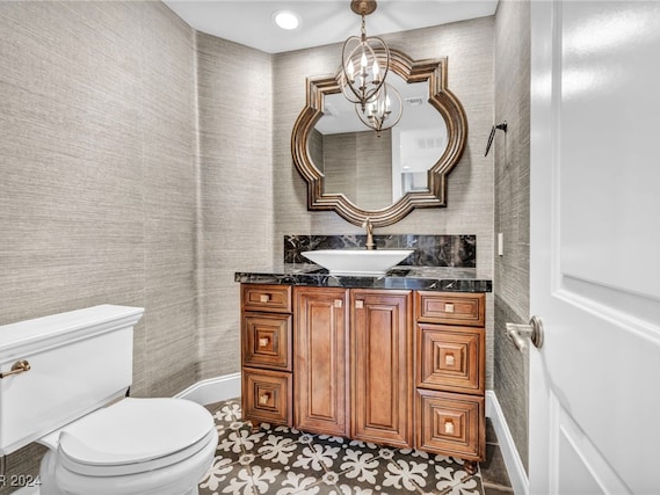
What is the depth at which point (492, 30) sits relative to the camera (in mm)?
2037

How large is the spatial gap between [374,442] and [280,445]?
524mm

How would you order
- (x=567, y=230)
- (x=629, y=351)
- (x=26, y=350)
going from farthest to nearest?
(x=26, y=350), (x=567, y=230), (x=629, y=351)

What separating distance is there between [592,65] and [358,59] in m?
2.06

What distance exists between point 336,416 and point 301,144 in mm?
1704

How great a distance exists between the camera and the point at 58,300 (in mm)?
1541

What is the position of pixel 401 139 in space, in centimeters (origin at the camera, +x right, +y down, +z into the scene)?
(46, -69, 222)

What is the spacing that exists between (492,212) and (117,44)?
2.21m

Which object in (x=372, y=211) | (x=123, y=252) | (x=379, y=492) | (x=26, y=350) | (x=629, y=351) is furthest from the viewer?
(x=372, y=211)

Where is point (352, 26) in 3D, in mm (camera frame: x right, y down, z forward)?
(140, -1366, 2158)

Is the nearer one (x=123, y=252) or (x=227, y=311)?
(x=123, y=252)

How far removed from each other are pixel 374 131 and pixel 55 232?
1758 mm

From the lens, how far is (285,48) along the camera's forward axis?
2410 mm

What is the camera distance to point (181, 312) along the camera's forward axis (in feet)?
7.32

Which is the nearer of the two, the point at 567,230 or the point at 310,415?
the point at 567,230

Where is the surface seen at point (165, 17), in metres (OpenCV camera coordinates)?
(-0.95, -1.34, 2.09)

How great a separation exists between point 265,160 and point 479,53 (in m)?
1.52

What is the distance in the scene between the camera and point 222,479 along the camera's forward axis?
165 cm

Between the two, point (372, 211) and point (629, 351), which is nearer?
point (629, 351)

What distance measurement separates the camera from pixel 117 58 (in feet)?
5.93

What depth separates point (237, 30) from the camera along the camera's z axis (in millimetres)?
2257

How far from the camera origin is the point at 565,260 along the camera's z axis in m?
0.58

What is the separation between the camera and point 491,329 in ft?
6.97
